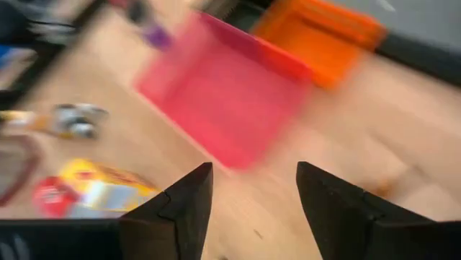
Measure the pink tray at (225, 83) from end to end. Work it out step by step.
Actual span ≈ 20.1 cm
Endpoints: (187, 133), (261, 40)
Apparent span = sqrt((261 - 187)^2 + (133 - 40)^2) = 119 px
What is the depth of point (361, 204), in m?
0.07
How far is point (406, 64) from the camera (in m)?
0.35
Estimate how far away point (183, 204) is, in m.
0.07
